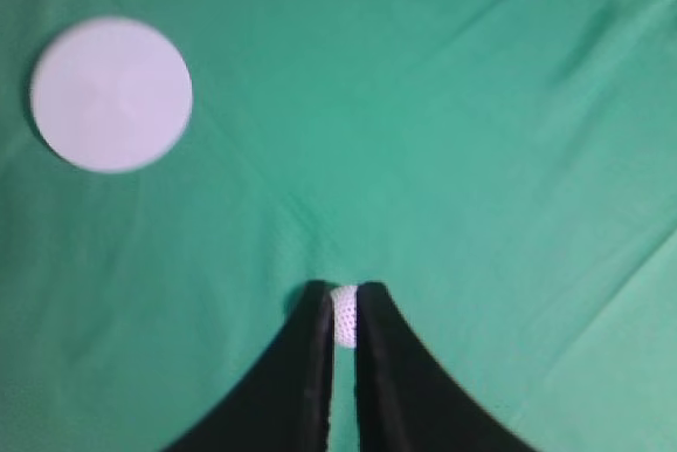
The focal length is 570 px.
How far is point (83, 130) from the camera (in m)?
0.453
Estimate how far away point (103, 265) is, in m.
0.424
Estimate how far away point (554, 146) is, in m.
0.452
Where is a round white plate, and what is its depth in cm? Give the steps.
Position in the image: (111, 97)
Opposite edges: (39, 131), (182, 59)
Size in pixels = √((182 - 39)² + (131 - 59)²) = 160 px
Actual size ≈ 12.2 cm
Depth = focal length · actual size / size in pixels = 570 · 12.2 / 160 = 43.5 cm
